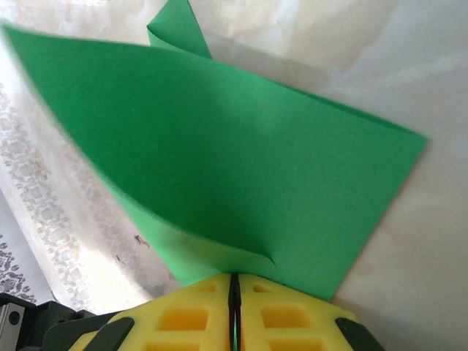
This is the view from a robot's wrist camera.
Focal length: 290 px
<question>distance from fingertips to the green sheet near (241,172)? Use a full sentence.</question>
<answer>The distance from the fingertips to the green sheet near (241,172) is 4 cm.</answer>
